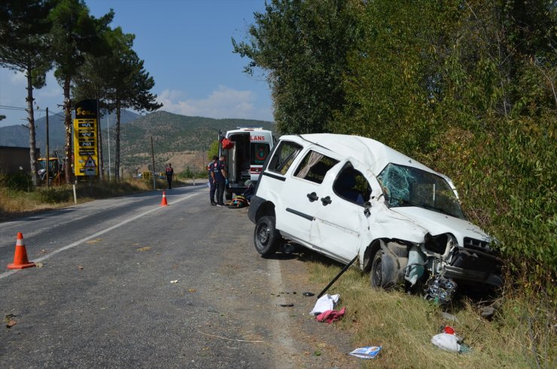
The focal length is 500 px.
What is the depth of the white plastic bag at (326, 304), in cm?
601.6
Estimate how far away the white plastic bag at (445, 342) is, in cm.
474.6
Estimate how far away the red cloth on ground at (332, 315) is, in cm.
574.2
